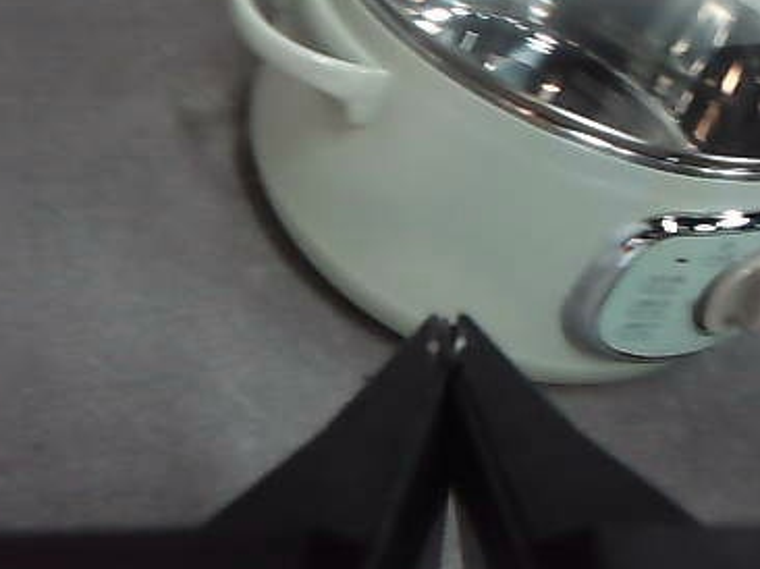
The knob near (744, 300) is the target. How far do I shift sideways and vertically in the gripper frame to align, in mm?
105 millimetres right, then 92 millimetres down
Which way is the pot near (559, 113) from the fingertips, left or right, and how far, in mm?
35 millimetres right
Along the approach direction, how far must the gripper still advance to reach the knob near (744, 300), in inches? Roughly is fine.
7 inches
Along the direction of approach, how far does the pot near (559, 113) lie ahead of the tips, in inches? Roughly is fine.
7 inches
